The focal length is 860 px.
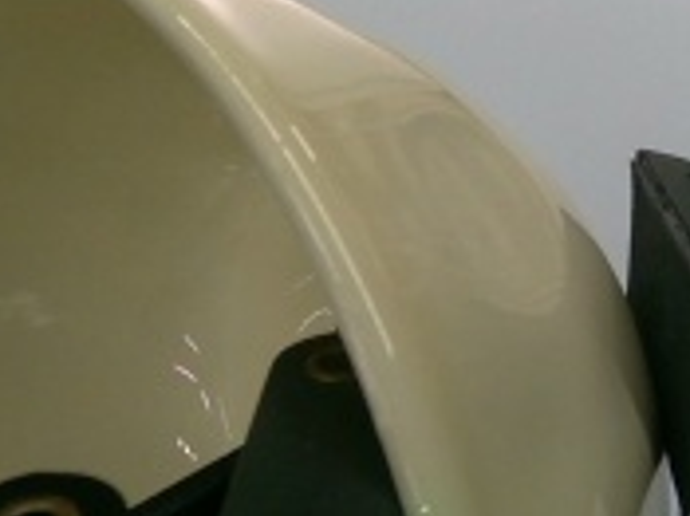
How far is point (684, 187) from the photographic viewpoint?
90mm

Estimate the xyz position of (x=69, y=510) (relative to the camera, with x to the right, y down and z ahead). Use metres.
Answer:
(-0.019, 0.018, 0.066)

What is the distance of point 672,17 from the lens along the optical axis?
1.053 feet

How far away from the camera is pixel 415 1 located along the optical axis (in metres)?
0.336

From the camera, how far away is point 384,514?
60 millimetres

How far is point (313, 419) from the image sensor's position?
70 millimetres

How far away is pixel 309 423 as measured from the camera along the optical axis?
70mm

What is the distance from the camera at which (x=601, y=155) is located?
0.279m

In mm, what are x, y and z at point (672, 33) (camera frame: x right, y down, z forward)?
(128, -88, 315)

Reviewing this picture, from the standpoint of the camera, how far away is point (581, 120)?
290mm

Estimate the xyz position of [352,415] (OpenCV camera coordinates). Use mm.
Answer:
(1, 12, 70)

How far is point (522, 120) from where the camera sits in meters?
0.292
